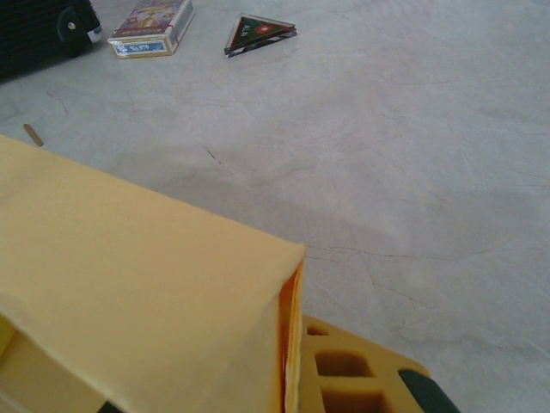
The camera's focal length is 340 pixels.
Query: The spot at pixel x=510, y=343 vs the spot at pixel x=499, y=239: is the first one nearer the camera?
Result: yes
Query: The spot at pixel x=325, y=339 vs the spot at pixel x=378, y=249: is the first one nearer the camera?
Result: yes
Query: The spot at pixel x=202, y=15 vs the spot at pixel x=464, y=114: is the first one nearer the camera?
Result: no
